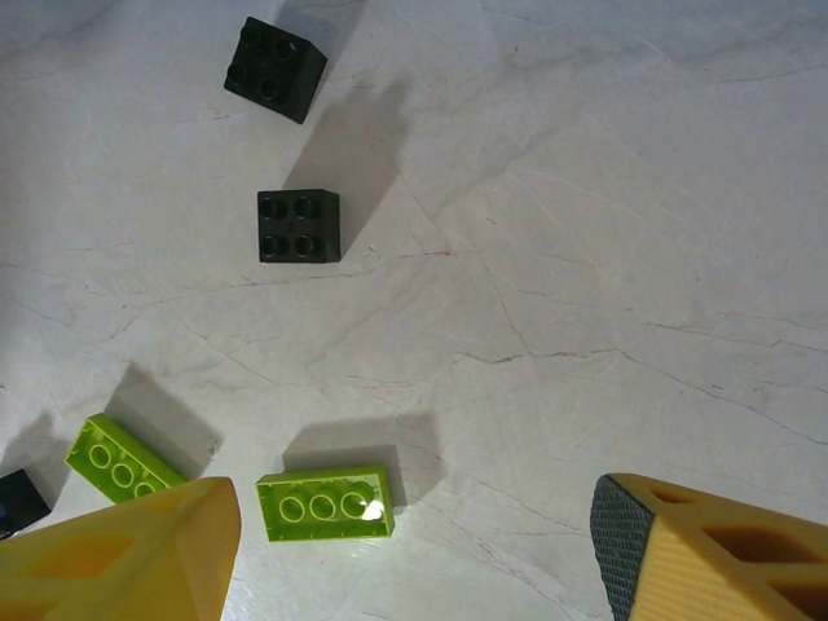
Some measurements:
Viewed from the camera, which direction does the lime-green brick at (105, 456) move if it trades places with the black cube at (277, 67): left or right?
(1) right
(2) left
Answer: (1)
If the image were flipped so that up becomes down, which side of the black cube at (277, 67) would the lime-green brick at (105, 456) be on, right or left?
(1) right
(2) left
Answer: (2)
If rows were numbered upward starting from the bottom edge, which of the lime-green brick at (105, 456) or the black cube at (277, 67) would be in a higher-numbered row?
(1) the black cube
(2) the lime-green brick
Answer: (1)
